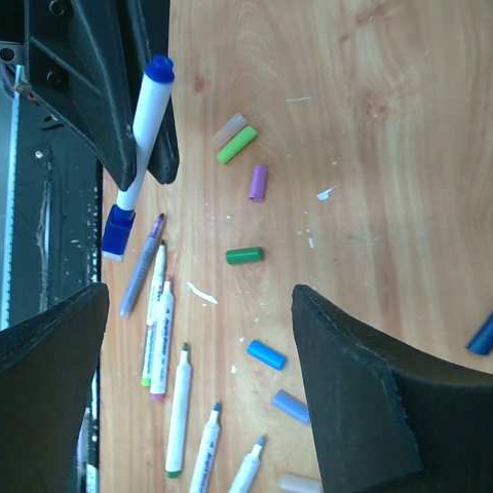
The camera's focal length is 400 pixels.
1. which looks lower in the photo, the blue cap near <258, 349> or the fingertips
the blue cap near <258, 349>
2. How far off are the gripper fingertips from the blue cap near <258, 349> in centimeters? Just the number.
19.4
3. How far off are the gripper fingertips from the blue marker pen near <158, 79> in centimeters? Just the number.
7.6
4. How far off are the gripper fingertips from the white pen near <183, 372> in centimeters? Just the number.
22.0
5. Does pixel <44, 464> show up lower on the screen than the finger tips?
yes
